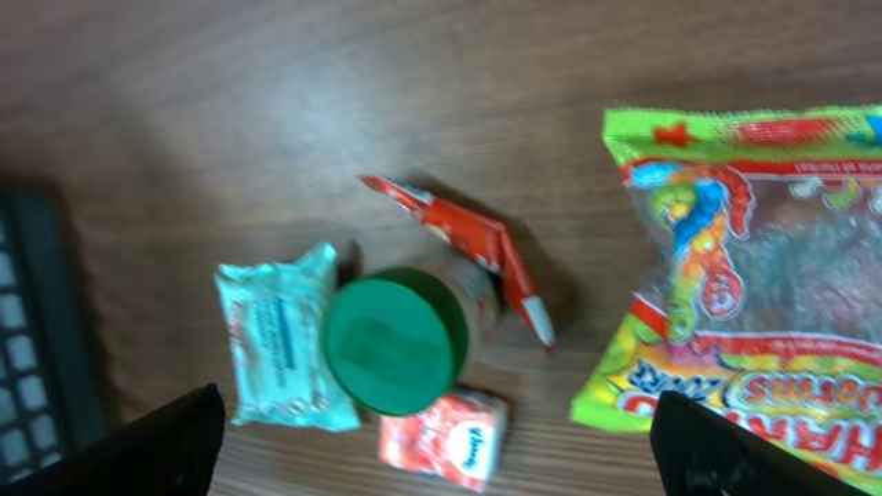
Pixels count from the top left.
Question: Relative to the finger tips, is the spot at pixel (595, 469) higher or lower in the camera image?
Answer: Lower.

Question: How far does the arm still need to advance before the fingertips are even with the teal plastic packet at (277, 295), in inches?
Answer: 6.4 inches.

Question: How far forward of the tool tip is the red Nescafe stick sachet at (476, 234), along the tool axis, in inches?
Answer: 6.0 inches.

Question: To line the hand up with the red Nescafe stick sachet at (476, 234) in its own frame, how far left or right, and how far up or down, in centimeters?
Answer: 2.0 centimeters to the right, 2.4 centimeters down.

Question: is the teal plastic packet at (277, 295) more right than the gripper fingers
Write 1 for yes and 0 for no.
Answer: 0

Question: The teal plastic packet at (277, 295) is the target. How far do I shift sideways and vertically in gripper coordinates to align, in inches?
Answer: 3.9 inches to the left, 2.7 inches down.

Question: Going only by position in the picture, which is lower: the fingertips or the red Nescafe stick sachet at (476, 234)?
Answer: The fingertips.

